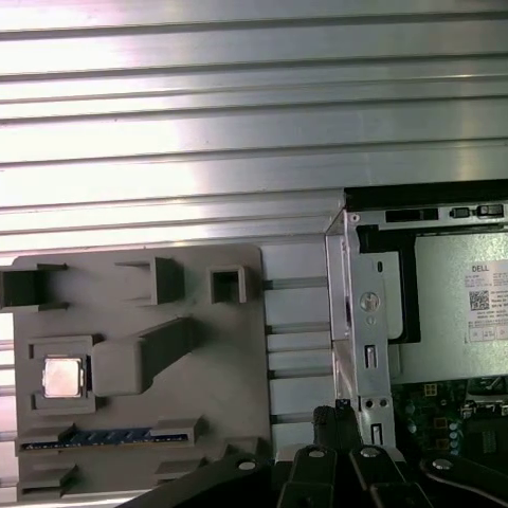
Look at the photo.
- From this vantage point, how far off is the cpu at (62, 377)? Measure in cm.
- 34.9 centimeters.
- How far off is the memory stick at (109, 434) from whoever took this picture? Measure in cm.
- The camera is 35.1 centimeters from the memory stick at (109, 434).
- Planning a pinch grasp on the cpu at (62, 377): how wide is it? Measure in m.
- About 0.033 meters across.
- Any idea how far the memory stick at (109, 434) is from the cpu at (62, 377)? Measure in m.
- Roughly 0.062 meters.
